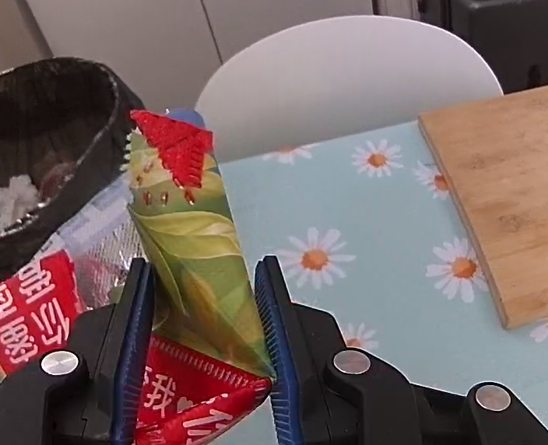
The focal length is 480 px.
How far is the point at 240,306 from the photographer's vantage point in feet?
0.336

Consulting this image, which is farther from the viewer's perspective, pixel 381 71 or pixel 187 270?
pixel 381 71

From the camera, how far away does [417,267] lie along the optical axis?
15.88 inches

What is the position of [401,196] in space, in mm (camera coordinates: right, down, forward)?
(124, -23, 454)

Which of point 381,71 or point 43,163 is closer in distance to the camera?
point 43,163

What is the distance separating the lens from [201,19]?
4.296ft

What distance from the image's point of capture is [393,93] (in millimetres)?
544

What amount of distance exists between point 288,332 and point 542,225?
14.68 inches

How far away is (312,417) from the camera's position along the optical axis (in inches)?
2.89

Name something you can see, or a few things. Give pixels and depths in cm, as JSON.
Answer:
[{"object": "crumpled snack wrapper", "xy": [198, 260], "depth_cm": 10.4}]

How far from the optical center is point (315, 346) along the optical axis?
8.9 centimetres

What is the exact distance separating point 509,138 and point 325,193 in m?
0.201

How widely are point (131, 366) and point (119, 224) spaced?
67mm

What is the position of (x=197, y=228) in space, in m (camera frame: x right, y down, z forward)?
(-0.017, 0.001, 0.106)

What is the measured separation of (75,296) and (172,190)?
0.174 feet

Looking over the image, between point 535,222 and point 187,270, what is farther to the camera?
point 535,222

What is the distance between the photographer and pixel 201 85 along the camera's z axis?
1488 mm

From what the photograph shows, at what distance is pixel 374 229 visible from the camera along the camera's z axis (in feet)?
1.433
